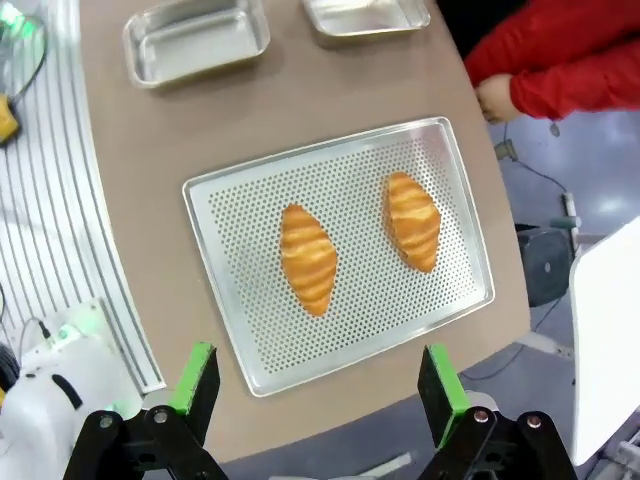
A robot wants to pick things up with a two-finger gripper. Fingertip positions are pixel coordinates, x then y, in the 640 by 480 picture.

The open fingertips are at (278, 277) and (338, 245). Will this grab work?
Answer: Yes

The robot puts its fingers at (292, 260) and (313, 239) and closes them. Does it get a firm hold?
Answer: No

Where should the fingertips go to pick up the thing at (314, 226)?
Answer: [[276, 273], [337, 242]]

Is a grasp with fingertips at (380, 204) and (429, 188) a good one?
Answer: Yes

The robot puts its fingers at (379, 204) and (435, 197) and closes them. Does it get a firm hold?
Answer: Yes

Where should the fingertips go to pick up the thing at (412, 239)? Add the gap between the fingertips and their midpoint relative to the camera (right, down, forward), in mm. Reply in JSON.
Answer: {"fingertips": [[380, 219], [428, 187]], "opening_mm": 90, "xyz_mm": [118, -62, 495]}

